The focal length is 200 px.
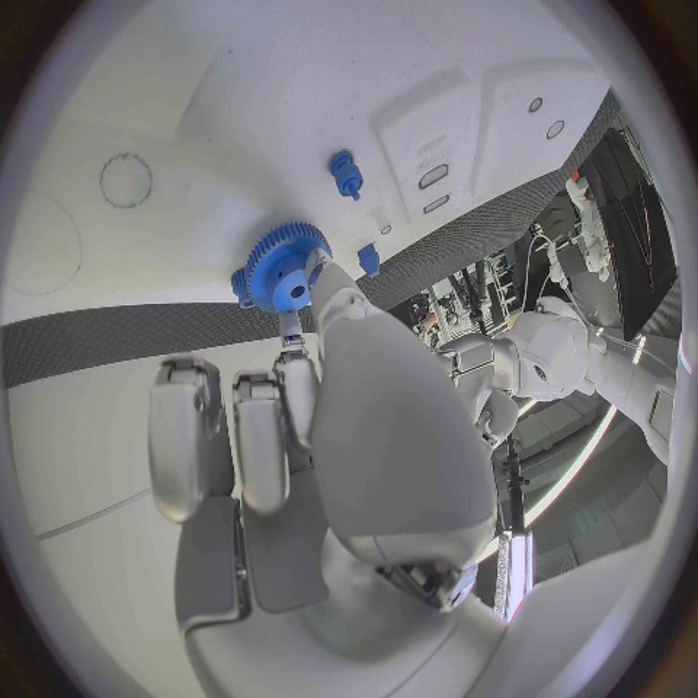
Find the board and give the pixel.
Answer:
[202, 87]

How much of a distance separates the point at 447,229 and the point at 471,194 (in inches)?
2.98

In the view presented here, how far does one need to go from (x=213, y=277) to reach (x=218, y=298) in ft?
0.13

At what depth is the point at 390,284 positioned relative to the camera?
379mm

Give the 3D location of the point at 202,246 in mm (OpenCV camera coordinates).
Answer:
(-85, -50, 96)

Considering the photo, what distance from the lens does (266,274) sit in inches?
4.87

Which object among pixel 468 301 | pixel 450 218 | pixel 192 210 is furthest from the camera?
pixel 468 301

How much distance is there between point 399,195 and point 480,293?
2.220 ft

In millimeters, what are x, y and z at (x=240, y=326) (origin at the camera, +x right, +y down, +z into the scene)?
(-146, -26, 261)

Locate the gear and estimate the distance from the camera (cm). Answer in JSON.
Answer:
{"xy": [279, 265], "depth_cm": 12.1}

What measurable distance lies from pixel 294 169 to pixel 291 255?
0.151 ft

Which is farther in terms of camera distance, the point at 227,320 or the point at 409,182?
the point at 227,320

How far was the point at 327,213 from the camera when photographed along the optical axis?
126 mm

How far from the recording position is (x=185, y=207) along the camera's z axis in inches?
2.65

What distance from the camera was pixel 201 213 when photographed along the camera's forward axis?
0.08 m

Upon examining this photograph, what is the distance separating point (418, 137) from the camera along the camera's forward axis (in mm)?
80

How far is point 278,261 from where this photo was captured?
12.2 centimetres

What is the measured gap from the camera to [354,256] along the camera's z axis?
204 millimetres
